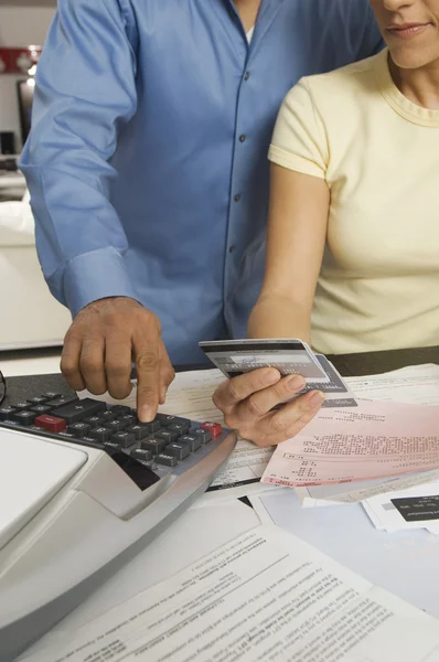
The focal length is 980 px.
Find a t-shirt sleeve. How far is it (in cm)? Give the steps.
Location: (300, 135)
Endpoints: (299, 81), (303, 173)
Apparent size = √((303 - 299)² + (173 - 81)²) = 92 px
Real size ≈ 10.3 cm
Depth = focal length × real size / apparent size = 980 × 10.3 / 92 = 109.7 cm
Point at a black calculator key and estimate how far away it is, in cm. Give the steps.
Location: (79, 409)
Endpoints: (56, 415), (105, 404)
Apparent size = √((105 - 56)² + (415 - 404)²) = 50 px
Real size ≈ 3.8 cm
Depth = focal length × real size / apparent size = 980 × 3.8 / 50 = 74.5 cm
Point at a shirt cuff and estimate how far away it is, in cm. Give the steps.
Location: (96, 278)
Endpoints: (64, 289), (126, 269)
Apparent size = √((126 - 64)² + (289 - 269)²) = 65 px
Real size ≈ 6.1 cm
Depth = focal length × real size / apparent size = 980 × 6.1 / 65 = 92.0 cm
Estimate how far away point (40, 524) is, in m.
0.601
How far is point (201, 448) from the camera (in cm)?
73.1
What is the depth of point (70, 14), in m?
1.045
